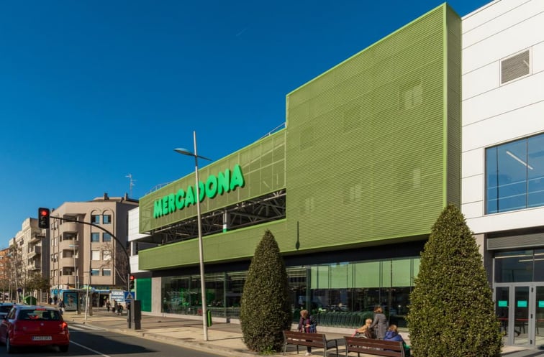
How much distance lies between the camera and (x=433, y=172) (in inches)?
739

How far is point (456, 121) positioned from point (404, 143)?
2083 mm

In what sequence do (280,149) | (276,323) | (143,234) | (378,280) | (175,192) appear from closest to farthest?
(276,323)
(378,280)
(280,149)
(175,192)
(143,234)

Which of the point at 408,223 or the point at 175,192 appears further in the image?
the point at 175,192

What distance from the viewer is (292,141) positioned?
26734mm

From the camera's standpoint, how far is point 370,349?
13656 millimetres

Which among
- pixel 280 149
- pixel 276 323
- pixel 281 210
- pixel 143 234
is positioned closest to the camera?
pixel 276 323

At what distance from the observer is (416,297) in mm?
12359

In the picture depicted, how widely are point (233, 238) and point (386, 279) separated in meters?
12.1

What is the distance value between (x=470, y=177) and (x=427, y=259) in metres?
7.33

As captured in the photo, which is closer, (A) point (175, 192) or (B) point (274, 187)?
(B) point (274, 187)

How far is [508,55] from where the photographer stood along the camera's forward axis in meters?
17.8

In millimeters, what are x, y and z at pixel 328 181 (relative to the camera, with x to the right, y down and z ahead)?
(2591, 132, 23859)

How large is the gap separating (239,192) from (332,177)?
9370 mm

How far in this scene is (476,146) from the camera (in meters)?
18.6

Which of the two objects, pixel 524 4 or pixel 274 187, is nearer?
pixel 524 4

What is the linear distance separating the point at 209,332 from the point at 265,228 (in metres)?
6.12

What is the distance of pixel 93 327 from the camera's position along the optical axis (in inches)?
1303

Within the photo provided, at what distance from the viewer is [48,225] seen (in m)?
27.0

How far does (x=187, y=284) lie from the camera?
1633 inches

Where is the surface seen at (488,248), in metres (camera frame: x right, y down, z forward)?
(7.51, 2.42, 18.06)

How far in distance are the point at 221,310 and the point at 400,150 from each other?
810 inches

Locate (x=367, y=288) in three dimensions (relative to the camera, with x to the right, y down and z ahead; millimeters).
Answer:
(4327, 4997, 23609)
